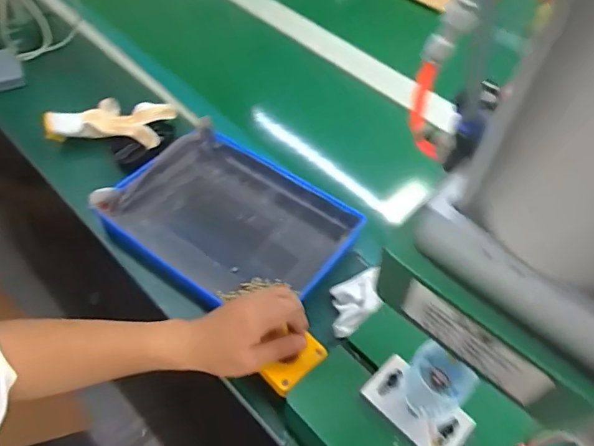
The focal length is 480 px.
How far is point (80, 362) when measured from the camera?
0.500 m

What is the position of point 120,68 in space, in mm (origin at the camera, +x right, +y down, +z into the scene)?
(-353, -308, 964)

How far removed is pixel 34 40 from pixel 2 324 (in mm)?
689

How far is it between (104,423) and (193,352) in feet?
2.749

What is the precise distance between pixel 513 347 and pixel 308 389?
311 millimetres

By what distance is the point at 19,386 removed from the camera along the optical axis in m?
0.502

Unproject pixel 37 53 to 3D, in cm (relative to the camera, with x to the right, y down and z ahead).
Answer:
(-49.8, -32.5, 92.7)

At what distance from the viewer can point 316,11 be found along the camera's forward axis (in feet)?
5.078

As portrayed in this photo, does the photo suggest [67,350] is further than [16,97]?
No

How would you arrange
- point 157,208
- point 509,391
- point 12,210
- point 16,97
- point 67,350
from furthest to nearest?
point 12,210 → point 16,97 → point 157,208 → point 67,350 → point 509,391

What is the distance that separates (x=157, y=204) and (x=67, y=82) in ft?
1.270

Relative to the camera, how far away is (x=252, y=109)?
2324mm

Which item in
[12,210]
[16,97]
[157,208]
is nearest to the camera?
[157,208]

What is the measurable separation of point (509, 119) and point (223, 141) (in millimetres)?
616

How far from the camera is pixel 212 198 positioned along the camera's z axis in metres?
0.729

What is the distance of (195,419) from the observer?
135.1 centimetres

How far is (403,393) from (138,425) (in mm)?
978

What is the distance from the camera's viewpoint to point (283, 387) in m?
0.507

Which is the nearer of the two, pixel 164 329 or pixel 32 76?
pixel 164 329

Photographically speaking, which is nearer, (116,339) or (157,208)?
(116,339)

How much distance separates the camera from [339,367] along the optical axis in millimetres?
513

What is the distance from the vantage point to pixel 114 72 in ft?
3.144

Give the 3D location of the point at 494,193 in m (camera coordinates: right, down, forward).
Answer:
(0.091, -0.014, 0.224)
